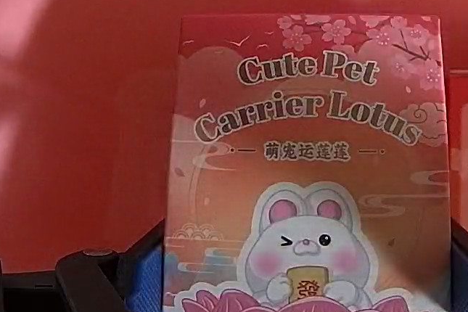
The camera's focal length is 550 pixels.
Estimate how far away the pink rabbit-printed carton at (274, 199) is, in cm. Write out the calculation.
Real span ~ 6.0 cm
Edge pixels: (168, 200), (449, 199)
Apparent span = sqrt((449 - 168)**2 + (200 - 199)**2) = 281 px
Depth = focal length * real span / apparent span = 550 * 6.0 / 281 = 11.7 cm
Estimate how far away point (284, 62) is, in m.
0.124
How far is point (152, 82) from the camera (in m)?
0.253
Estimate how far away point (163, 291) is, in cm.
10.7
